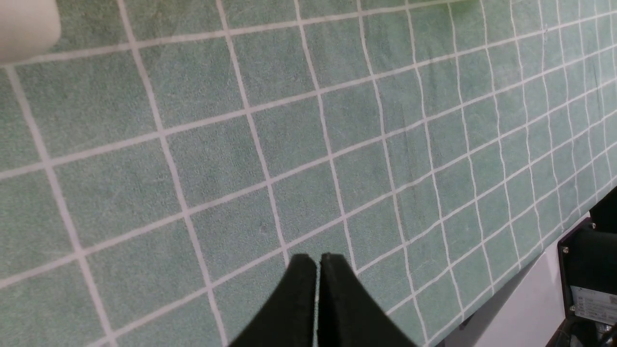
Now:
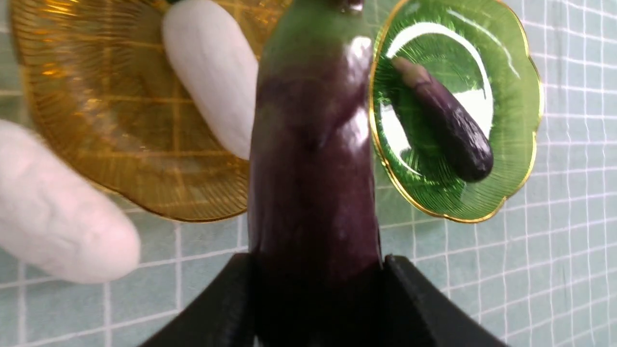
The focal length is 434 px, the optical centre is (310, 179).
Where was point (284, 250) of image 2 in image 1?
moved
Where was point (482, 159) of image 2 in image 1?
out of view
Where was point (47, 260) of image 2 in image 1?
out of view
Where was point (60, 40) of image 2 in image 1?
out of view
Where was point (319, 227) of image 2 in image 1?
moved
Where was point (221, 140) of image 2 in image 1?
out of view
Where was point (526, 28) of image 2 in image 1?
out of view
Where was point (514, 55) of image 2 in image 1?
out of view
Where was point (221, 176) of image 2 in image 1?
out of view
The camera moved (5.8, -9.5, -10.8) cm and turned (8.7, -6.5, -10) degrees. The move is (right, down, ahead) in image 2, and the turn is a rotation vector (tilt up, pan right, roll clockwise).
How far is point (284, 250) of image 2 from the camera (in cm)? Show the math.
Same point in image 1: it moved, so can't triangulate
Estimated depth ≈ 9.9 cm
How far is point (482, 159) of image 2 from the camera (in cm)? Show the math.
Same point in image 1: out of view, so can't triangulate
Estimated depth ≈ 43.6 cm
